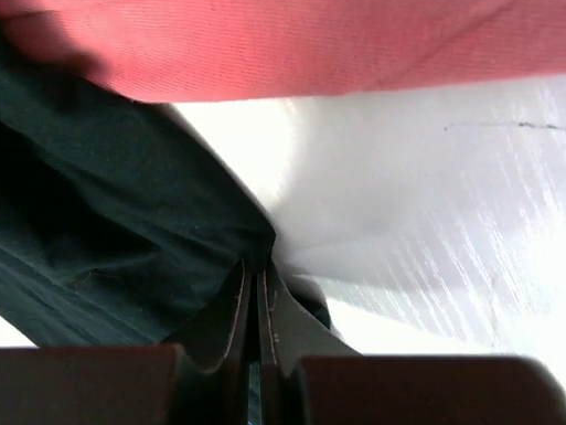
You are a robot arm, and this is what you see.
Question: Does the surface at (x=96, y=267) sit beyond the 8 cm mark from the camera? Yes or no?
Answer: yes

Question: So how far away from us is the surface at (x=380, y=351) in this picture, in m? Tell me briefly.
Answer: The range from the camera to the surface at (x=380, y=351) is 0.160 m.

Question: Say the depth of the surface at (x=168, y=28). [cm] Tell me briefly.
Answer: The range from the camera to the surface at (x=168, y=28) is 9.1 cm.

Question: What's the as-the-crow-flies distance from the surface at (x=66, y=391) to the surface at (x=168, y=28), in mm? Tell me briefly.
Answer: The surface at (x=66, y=391) and the surface at (x=168, y=28) are 81 mm apart.

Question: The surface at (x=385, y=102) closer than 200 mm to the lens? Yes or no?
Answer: yes

